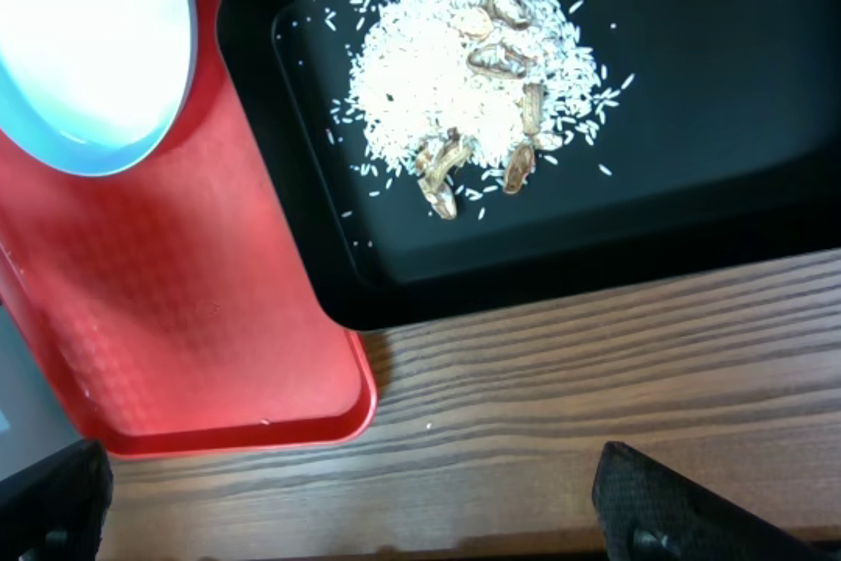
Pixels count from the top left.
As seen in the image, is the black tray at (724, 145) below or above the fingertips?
above
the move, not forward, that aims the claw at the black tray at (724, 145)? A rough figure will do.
right: 168 mm, then up: 32 mm
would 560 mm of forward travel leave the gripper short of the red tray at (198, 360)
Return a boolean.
false
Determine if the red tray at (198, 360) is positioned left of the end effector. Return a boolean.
true
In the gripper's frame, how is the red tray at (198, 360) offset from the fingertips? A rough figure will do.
left: 119 mm, then down: 145 mm, then forward: 252 mm
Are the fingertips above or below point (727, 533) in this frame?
above
